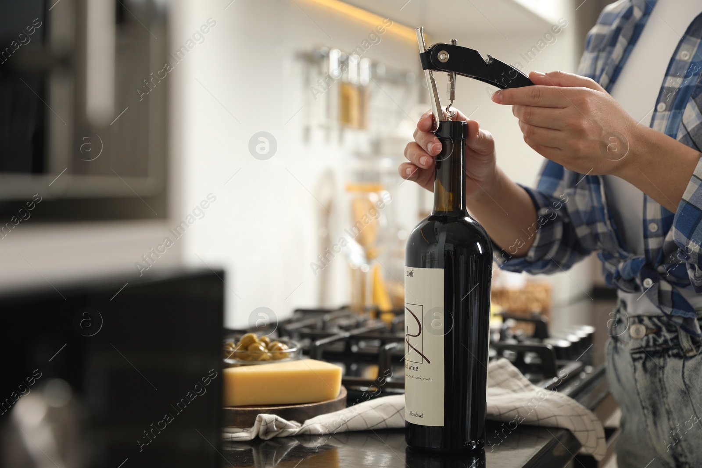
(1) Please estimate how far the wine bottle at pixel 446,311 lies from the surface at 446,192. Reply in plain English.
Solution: distance from the wine bottle at pixel 446,311 to the surface at 446,192 is roughly 4.4 in
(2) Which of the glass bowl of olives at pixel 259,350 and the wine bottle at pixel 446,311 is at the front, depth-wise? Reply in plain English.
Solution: Of the glass bowl of olives at pixel 259,350 and the wine bottle at pixel 446,311, the camera is closer to the wine bottle.
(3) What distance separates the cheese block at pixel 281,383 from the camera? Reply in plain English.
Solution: The camera is separated from the cheese block at pixel 281,383 by 41.0 in.
